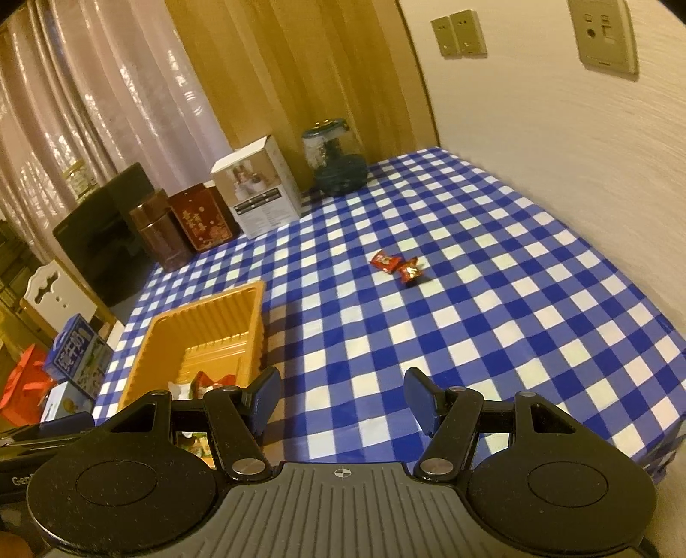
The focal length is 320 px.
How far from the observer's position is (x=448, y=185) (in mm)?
592

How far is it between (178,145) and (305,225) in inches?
47.83

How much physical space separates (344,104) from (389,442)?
28.44 inches

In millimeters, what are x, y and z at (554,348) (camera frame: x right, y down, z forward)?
(219, 52, 276)

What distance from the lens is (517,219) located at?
17.40 inches

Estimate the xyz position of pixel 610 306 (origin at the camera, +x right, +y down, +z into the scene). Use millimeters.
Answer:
(310, 10, 275)

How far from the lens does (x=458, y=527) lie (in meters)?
0.040

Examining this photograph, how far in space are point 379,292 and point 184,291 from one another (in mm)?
443

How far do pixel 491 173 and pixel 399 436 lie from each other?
552 millimetres

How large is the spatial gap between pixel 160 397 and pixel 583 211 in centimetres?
49.7

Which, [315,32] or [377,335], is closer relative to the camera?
[377,335]

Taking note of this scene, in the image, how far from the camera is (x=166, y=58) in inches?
41.32

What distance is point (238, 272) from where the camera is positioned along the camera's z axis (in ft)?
2.033

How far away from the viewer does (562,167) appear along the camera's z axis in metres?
0.352

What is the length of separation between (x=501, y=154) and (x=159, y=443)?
2.084ft

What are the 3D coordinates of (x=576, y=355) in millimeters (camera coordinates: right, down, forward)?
(238, 59, 258)

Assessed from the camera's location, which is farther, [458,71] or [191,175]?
[191,175]

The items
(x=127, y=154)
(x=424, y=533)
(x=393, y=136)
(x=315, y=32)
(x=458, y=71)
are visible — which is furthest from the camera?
(x=127, y=154)

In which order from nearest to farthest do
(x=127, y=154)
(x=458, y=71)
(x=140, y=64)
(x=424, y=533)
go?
(x=424, y=533) < (x=458, y=71) < (x=140, y=64) < (x=127, y=154)

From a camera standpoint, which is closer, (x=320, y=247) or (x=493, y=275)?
(x=493, y=275)

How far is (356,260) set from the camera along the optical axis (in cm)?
50.8

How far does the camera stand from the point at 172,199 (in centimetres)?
64.9

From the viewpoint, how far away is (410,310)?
0.391m
